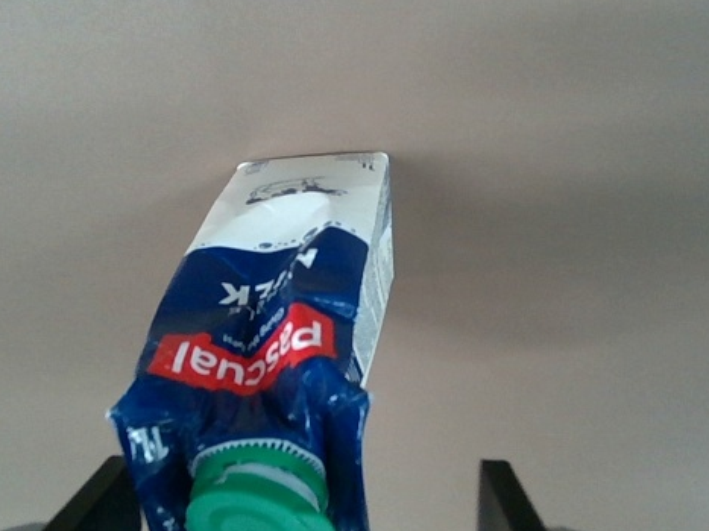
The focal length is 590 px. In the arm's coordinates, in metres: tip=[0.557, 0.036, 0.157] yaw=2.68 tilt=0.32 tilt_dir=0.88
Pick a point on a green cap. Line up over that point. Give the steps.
Green cap: pixel (257, 502)
Spot straight below the gripper: (315, 475)
Gap right in the image ≈ -0.006 m
Gap up in the image ≈ 0.028 m (measured parallel to the ground, though from here the point appears below the landing spot)
Image right, in the arm's axes = (cos(yaw), sin(yaw)) = (cos(2.68), sin(2.68)) = (-0.895, 0.445)
Image up, in the arm's axes = (-sin(yaw), cos(yaw)) = (-0.445, -0.895)
Move = gap right × image right + gap up × image up = -0.006 × (-0.895, 0.445) + 0.028 × (-0.445, -0.895) = (-0.007, -0.028) m
Target = tip + move = (0.557, 0.036) + (-0.007, -0.028) = (0.550, 0.008) m
Distance to move = √((-0.007)² + (-0.028)²) = 0.029 m
Lined up already (within 0.02 m)? 0.029 ≥ 0.02, so no
